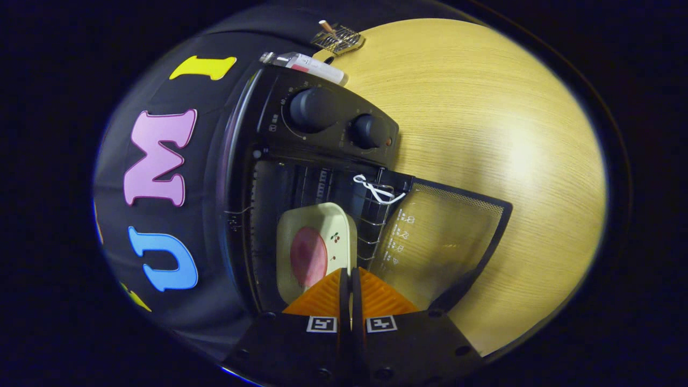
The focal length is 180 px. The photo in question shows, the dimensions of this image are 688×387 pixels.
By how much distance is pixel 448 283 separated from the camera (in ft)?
0.58

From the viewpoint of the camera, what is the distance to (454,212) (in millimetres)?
180

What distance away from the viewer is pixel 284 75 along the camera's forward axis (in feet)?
0.28

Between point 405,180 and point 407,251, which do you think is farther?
point 407,251

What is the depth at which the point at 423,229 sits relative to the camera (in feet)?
0.68

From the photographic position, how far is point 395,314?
7.5 centimetres

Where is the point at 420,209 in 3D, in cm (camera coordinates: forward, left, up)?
(21.2, -9.1, -1.3)

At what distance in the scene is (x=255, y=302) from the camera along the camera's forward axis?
0.12 metres

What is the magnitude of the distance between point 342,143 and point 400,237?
0.536 ft

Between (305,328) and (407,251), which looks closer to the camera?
(305,328)

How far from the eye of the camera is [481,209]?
15.7 centimetres

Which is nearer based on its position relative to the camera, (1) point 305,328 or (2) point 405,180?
(1) point 305,328

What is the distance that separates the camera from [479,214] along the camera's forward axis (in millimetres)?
159

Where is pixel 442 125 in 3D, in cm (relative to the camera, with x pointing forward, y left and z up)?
(18.4, -12.0, 11.1)

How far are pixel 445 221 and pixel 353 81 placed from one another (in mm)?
336

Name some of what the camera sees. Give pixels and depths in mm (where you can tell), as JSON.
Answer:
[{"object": "cream tray", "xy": [328, 225]}, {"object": "white cord", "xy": [377, 193]}, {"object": "wire rack", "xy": [371, 225]}, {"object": "wooden bench", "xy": [484, 119], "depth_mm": 142}]

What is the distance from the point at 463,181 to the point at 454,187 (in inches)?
0.56
